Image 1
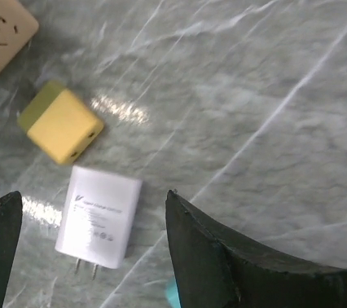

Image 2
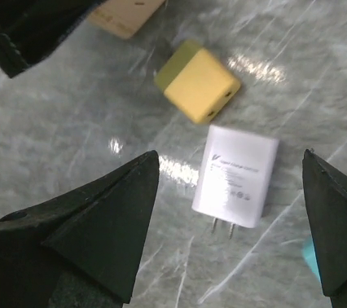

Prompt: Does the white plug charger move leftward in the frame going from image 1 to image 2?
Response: no

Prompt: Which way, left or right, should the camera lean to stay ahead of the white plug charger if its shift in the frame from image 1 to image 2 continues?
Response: right

